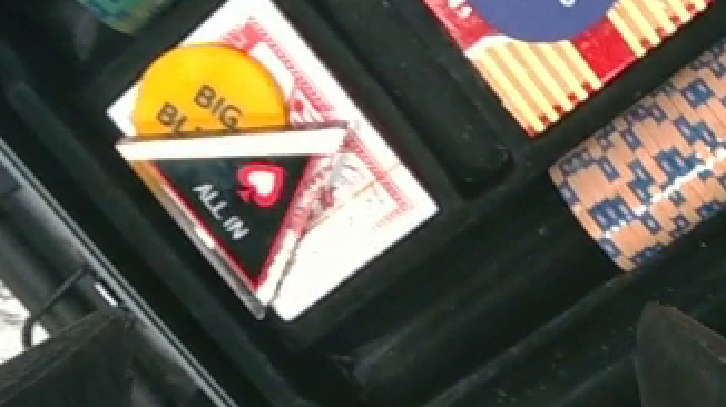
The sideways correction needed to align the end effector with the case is 1.6 centimetres to the right.
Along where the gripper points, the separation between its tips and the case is 5.9 centimetres.
